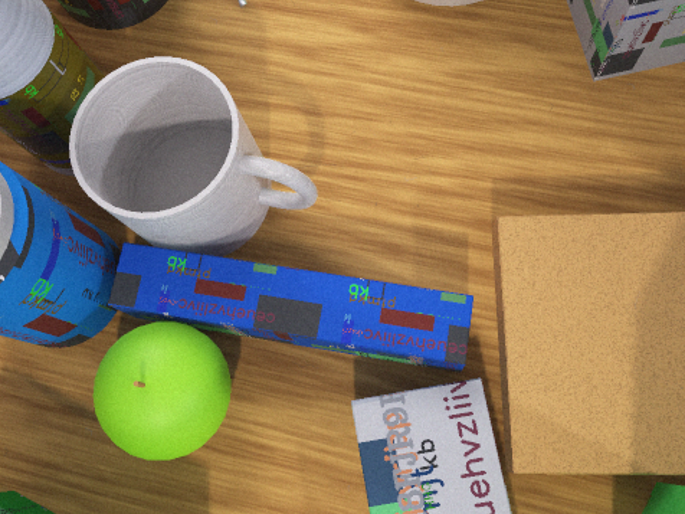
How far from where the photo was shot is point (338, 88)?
19.09 inches

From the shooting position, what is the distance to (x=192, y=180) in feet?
1.56

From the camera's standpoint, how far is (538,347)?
405mm

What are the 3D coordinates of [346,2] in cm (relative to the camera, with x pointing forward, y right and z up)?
(49.9, 0.2, 16.7)

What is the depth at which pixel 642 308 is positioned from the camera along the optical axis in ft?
1.33

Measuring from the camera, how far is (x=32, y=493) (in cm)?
44.5

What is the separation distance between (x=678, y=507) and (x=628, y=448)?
3.4cm

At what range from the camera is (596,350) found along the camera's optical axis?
0.40 meters

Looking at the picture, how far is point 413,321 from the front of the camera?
0.40 metres

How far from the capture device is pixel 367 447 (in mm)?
406

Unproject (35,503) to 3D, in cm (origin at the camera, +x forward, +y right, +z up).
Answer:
(44.1, -17.1, -13.7)

